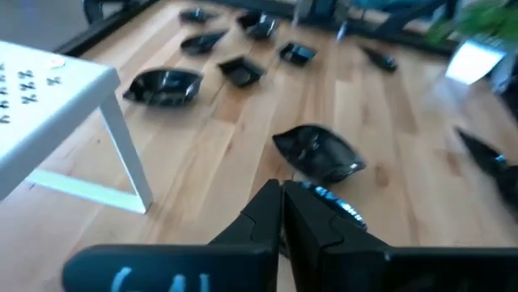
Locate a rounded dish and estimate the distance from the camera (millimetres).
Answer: (317,154), 308 mm
